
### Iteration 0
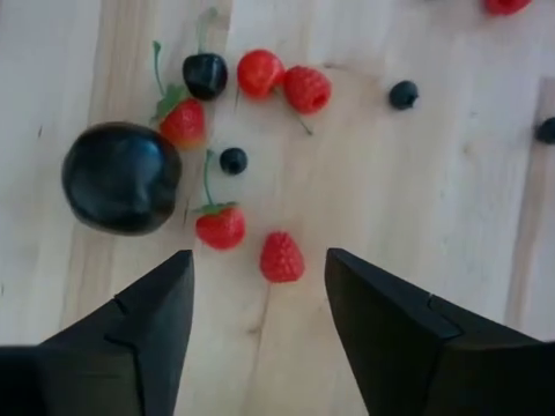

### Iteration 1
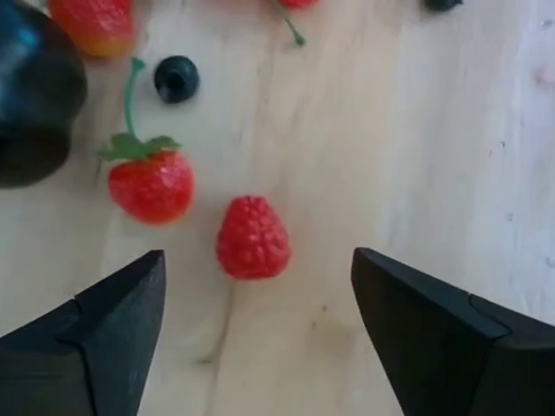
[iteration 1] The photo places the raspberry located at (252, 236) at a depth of 116 millimeters.
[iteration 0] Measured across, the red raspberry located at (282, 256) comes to 22 millimeters.
